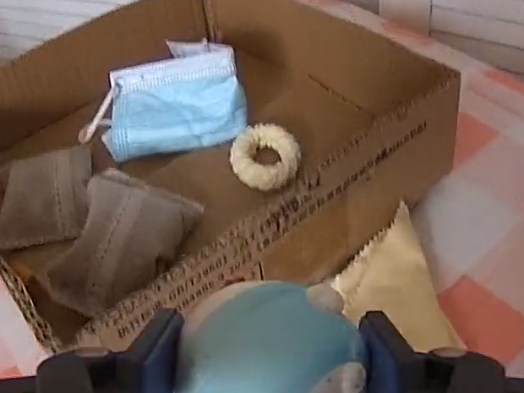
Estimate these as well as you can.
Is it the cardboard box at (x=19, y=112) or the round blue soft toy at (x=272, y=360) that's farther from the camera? the cardboard box
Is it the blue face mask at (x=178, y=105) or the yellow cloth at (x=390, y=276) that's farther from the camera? the blue face mask
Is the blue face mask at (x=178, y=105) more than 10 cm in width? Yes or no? no
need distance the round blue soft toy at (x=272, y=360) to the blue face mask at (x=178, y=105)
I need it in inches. 11.3 in
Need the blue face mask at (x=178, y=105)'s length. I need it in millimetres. 102 mm
